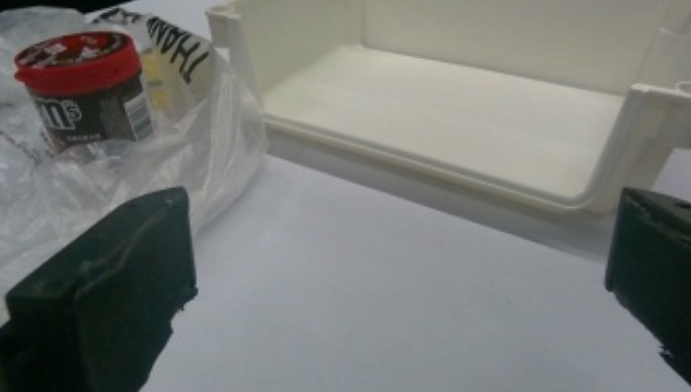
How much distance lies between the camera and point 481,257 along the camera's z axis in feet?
0.759

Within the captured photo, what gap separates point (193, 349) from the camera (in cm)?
19.5

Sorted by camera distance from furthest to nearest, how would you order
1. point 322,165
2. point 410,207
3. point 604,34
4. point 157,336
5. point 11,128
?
point 604,34, point 11,128, point 322,165, point 410,207, point 157,336

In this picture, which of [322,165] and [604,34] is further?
[604,34]

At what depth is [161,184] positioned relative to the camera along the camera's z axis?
23.5 centimetres

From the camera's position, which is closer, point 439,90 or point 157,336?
point 157,336

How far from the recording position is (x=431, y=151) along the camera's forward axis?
306 millimetres

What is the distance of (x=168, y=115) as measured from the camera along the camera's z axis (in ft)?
1.100

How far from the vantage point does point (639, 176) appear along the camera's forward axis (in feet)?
0.712

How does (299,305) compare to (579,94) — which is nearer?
(299,305)

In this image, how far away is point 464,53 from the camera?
0.404m

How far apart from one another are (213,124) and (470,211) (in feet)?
0.496

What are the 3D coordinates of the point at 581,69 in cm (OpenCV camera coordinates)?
(19.5, -10.5, 36.4)

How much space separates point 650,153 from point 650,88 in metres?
0.035

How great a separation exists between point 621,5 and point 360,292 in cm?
30.2

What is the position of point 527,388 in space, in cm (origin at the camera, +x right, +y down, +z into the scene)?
(7.1, 7.5, 17.7)

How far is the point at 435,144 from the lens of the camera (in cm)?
31.2

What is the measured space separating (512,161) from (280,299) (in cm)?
17.3

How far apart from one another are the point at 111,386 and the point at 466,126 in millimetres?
301

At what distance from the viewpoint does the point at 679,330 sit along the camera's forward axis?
7.3 centimetres

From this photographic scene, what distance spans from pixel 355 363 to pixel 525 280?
0.092 meters

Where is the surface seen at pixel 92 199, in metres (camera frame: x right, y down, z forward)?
(-0.128, 0.001, 0.235)

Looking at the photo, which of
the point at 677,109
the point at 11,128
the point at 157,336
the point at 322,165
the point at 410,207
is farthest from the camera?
the point at 11,128
